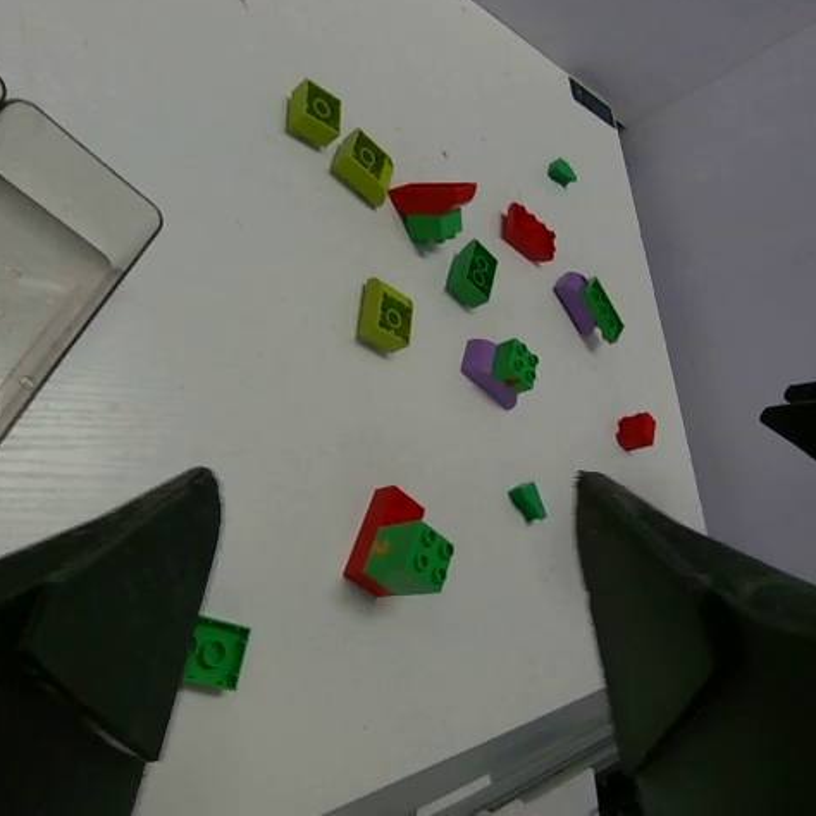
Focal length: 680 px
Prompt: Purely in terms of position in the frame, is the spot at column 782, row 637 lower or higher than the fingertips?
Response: lower

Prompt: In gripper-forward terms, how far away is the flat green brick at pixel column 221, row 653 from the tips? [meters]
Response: about 0.040 meters

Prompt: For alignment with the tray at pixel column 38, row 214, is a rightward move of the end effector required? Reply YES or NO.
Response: NO

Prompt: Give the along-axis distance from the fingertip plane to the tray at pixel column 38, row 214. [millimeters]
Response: about 208 millimeters

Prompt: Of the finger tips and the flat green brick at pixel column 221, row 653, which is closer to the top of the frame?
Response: the finger tips

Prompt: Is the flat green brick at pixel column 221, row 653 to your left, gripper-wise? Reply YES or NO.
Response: YES

